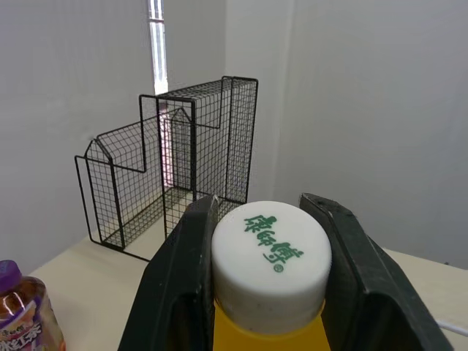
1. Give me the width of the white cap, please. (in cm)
2.8
